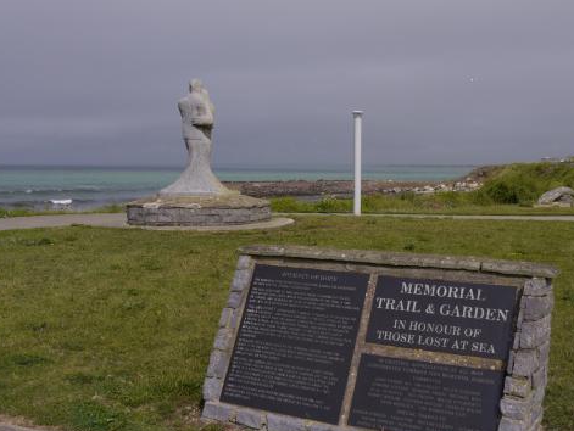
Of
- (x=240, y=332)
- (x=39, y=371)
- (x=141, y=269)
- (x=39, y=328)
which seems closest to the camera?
(x=240, y=332)

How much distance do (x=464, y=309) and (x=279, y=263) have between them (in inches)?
62.4

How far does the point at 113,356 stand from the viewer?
6.67 metres

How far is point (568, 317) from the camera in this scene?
7494 mm

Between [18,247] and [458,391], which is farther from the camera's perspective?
[18,247]

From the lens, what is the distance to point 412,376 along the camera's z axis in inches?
176

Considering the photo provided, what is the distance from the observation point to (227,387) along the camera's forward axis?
5084mm

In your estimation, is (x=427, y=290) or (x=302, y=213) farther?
(x=302, y=213)

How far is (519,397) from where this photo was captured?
4073 millimetres

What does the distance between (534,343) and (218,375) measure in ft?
7.92

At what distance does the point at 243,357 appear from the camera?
5.11 meters

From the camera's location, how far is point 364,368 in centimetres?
463

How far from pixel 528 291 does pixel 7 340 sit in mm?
5469

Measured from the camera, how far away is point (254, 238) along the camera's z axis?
13.6 meters

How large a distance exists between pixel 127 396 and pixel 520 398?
3270 mm

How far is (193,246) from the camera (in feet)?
41.6

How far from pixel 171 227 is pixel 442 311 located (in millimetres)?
12086

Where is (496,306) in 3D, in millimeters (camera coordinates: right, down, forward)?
(1452, 629, 4389)

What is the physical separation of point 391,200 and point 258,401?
2409 cm

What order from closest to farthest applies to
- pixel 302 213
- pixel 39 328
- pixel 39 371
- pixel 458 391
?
pixel 458 391 → pixel 39 371 → pixel 39 328 → pixel 302 213

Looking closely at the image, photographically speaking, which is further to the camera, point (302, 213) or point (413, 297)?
point (302, 213)

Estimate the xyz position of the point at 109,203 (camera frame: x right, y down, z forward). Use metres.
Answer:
(-11.37, -0.73, 41.85)

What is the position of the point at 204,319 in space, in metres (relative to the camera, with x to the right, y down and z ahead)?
(-1.00, 1.26, 7.81)
